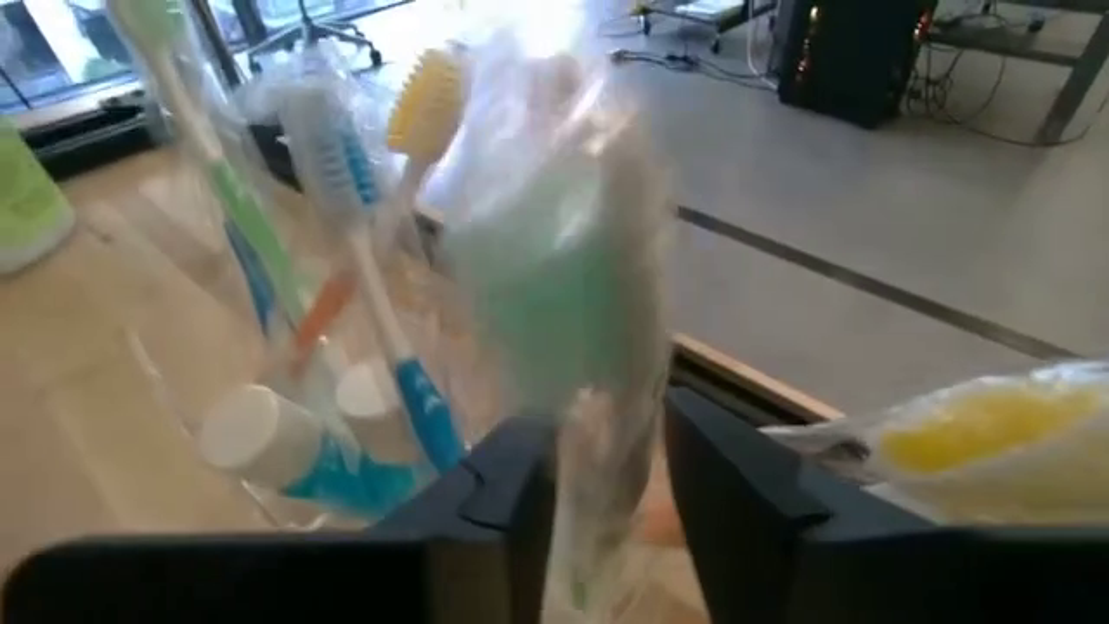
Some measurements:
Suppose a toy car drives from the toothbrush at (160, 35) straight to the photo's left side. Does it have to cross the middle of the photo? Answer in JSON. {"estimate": "no"}
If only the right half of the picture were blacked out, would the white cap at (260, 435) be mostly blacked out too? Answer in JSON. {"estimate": "no"}
